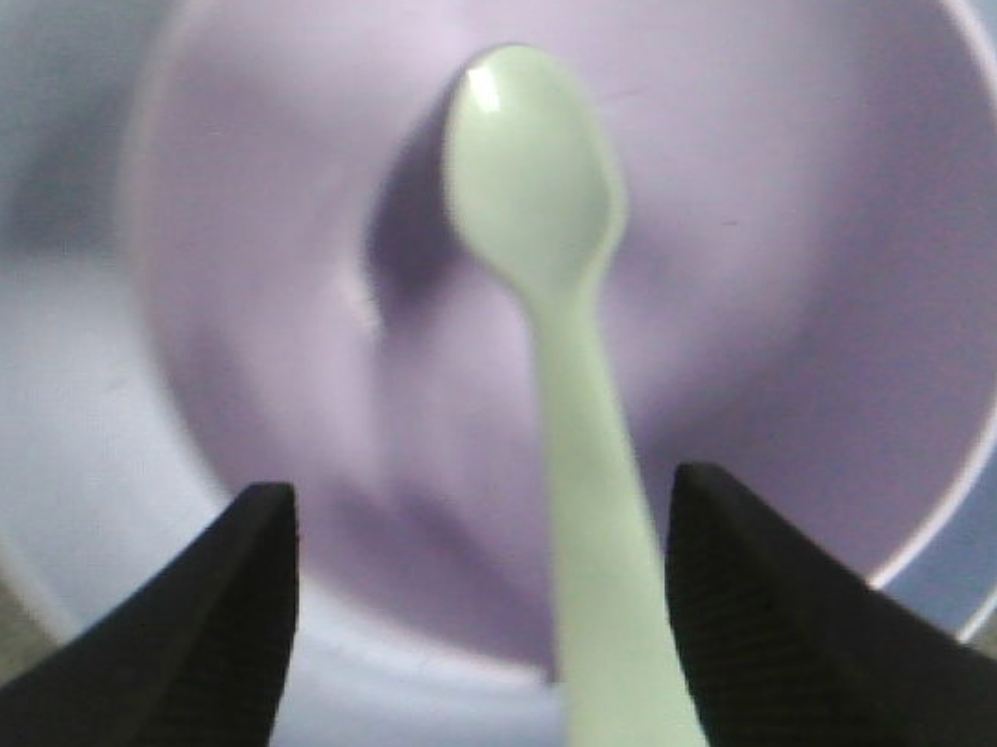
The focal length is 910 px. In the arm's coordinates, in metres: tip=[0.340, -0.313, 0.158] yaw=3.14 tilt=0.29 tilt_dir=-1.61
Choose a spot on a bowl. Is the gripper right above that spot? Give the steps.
Bowl: pixel (194, 283)
Where the gripper would land: (472, 429)
Error right in the picture ≈ -0.045 m
Error up in the picture ≈ 0.030 m
Picture right, in the arm's axes = (cos(yaw), sin(yaw)) = (cos(3.14), sin(3.14)) = (-1.000, 0.002)
Picture up, in the arm's axes = (-sin(yaw), cos(yaw)) = (-0.002, -1.000)
Move = error right × picture right + error up × picture up = -0.045 × (-1.000, 0.002) + 0.030 × (-0.002, -1.000) = (0.045, -0.030) m
Goal = tip + move = (0.340, -0.313) + (0.045, -0.030) = (0.385, -0.343) m
Distance to move = √(0.045² + (-0.030)²) = 0.054 m
Lined up (within 0.02 m)? 0.054 ≥ 0.02, so no
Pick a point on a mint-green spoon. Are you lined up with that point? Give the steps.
Mint-green spoon: pixel (530, 168)
Where the gripper would land: (472, 429)
Error right in the picture ≈ 0.010 m
Error up in the picture ≈ 0.050 m
Picture right, in the arm's axes = (cos(yaw), sin(yaw)) = (cos(3.14), sin(3.14)) = (-1.000, 0.002)
Picture up, in the arm's axes = (-sin(yaw), cos(yaw)) = (-0.002, -1.000)
Move = error right × picture right + error up × picture up = 0.010 × (-1.000, 0.002) + 0.050 × (-0.002, -1.000) = (-0.010, -0.050) m
Goal = tip + move = (0.340, -0.313) + (-0.010, -0.050) = (0.330, -0.363) m
Distance to move = √((-0.010)² + (-0.050)²) = 0.051 m
Lined up (within 0.02 m)? 0.051 ≥ 0.02, so no
